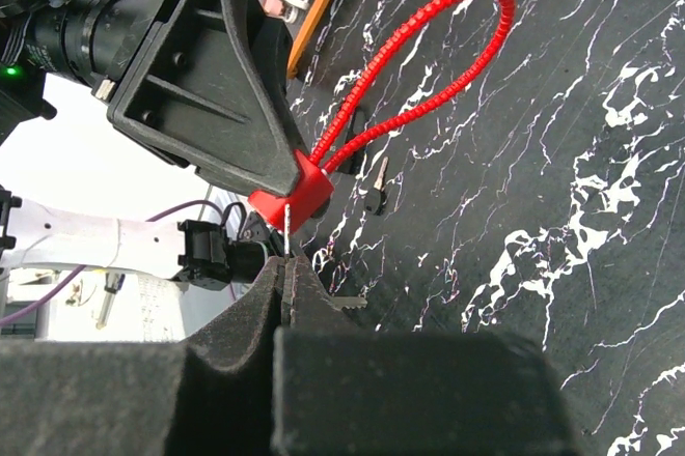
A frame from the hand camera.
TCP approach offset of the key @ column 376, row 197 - 9.5 in
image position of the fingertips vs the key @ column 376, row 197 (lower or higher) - lower
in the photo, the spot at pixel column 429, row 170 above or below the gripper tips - above
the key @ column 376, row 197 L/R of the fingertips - right
